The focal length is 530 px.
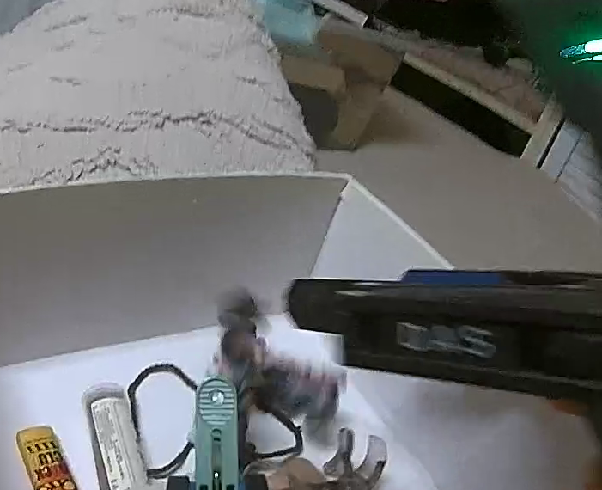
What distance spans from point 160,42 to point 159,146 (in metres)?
0.130

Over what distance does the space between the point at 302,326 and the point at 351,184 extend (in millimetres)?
159

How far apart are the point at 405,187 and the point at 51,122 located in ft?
1.642

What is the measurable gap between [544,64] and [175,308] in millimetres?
259

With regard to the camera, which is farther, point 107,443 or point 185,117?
point 185,117

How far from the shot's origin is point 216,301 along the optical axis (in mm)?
332

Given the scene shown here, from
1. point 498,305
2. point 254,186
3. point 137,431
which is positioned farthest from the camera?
point 254,186

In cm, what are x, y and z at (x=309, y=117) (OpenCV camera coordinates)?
(1.5, -17.2, 69.9)

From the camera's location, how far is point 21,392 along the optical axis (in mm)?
251

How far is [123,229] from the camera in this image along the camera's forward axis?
0.263 m

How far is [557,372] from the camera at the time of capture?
0.324ft

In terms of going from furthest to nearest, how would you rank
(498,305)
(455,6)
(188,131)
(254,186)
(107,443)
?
(455,6)
(188,131)
(254,186)
(107,443)
(498,305)

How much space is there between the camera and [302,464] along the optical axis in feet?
0.846

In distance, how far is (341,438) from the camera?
0.277 metres

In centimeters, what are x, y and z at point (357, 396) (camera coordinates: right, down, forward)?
(3.9, 9.8, 33.6)

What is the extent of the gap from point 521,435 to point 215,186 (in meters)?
0.206

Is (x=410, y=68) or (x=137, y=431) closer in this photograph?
(x=137, y=431)

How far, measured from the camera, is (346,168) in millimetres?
717

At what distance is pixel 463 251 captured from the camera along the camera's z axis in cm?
61.5

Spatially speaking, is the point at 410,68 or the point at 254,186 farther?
the point at 410,68

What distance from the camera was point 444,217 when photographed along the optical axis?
67.7 centimetres

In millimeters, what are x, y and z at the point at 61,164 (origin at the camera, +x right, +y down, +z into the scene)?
(-148, -56, 308)

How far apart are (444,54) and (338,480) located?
43.74 inches
